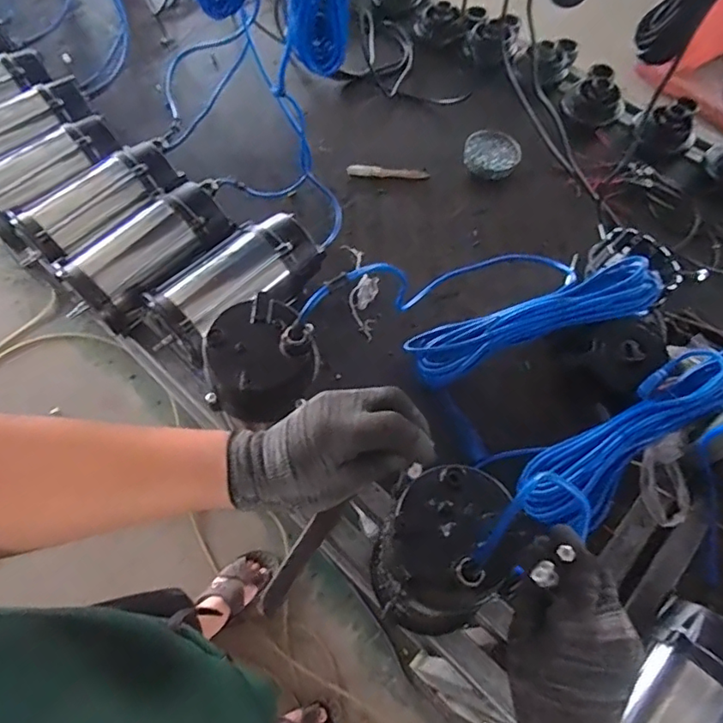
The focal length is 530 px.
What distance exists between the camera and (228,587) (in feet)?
4.395

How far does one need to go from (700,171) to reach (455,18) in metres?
0.619

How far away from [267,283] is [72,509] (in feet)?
1.638

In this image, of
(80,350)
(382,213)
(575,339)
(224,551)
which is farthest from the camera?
(80,350)

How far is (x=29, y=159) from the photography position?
2.811ft

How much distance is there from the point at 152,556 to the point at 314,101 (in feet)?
3.950

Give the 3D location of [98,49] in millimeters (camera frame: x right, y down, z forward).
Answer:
(-587, -696, 1171)

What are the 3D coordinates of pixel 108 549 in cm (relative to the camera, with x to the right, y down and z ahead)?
(-66.3, 49.2, 137.9)

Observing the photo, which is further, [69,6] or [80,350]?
[80,350]

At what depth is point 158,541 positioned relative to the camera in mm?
1425

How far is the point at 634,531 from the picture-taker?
705mm

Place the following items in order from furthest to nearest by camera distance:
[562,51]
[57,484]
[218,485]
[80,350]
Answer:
[80,350], [562,51], [218,485], [57,484]

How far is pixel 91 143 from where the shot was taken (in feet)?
2.893

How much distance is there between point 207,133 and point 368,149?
31.8cm

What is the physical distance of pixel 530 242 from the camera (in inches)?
36.98

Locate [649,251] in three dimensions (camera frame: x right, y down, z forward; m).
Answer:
(0.492, -0.188, 0.903)

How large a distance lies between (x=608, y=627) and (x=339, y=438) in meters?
0.215

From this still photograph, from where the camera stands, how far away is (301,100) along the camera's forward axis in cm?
110.9

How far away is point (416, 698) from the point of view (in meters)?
1.266

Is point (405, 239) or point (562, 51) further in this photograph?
point (562, 51)

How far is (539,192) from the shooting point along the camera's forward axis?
0.992 meters

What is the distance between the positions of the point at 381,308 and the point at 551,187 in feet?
1.371

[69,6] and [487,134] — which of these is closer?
[487,134]
